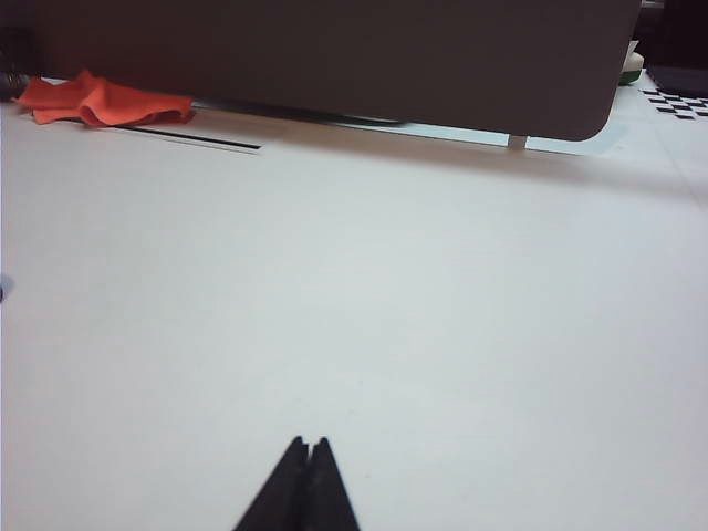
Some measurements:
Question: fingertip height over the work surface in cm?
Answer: I'd estimate 14.2 centimeters.

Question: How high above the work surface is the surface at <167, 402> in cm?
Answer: It's 0.0 centimeters up.

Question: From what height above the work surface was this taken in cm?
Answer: The camera is at 22.5 centimeters.

